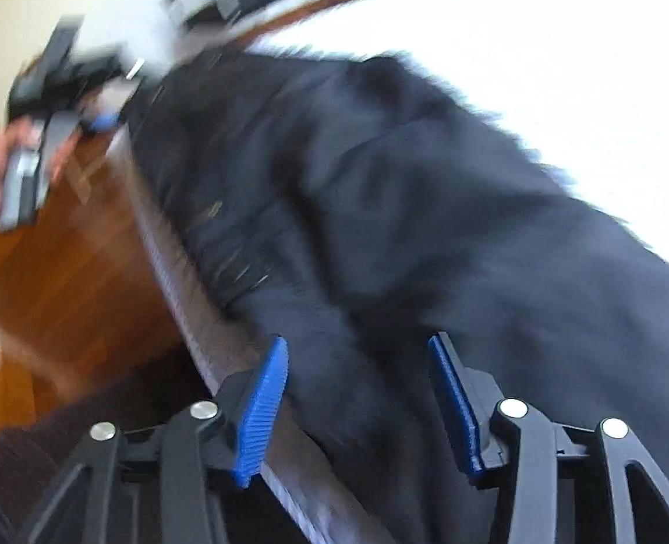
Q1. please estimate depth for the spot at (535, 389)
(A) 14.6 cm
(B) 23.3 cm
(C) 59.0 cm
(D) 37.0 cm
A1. A

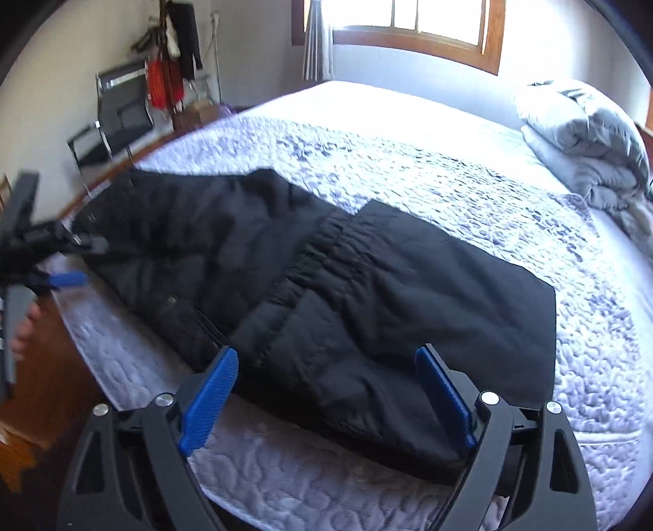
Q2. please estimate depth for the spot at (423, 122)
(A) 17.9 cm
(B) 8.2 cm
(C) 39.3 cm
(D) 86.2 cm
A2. D

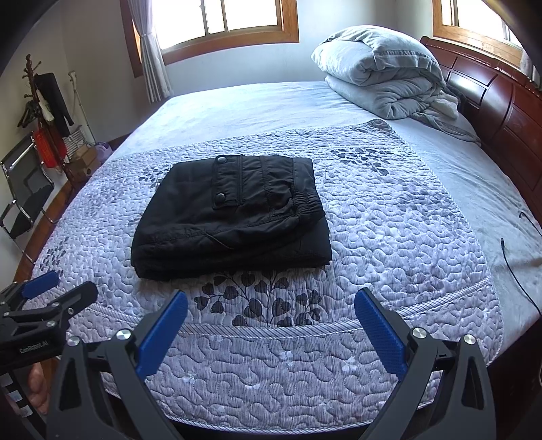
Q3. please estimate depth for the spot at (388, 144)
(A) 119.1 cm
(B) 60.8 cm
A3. B

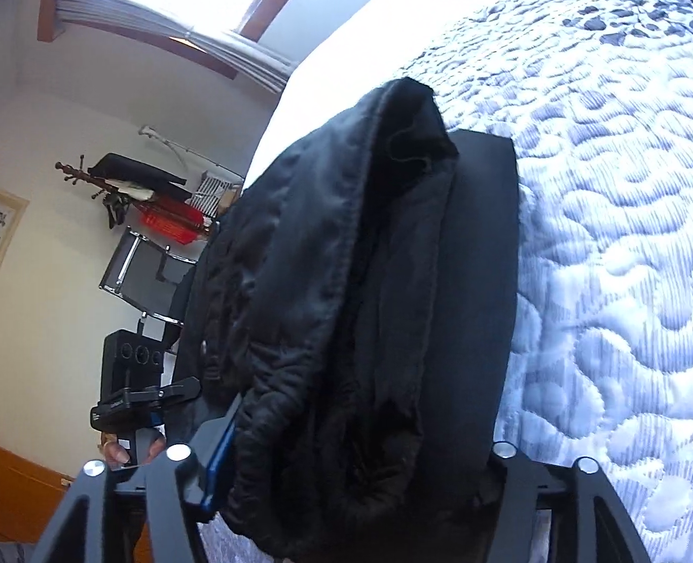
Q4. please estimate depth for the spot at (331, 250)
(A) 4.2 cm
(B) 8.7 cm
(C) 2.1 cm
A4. B

